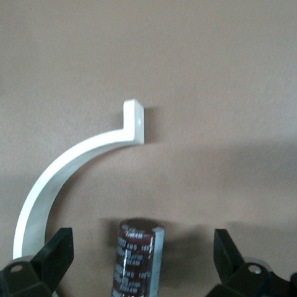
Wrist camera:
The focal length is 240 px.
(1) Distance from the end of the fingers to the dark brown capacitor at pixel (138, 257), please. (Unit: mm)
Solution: 24 mm
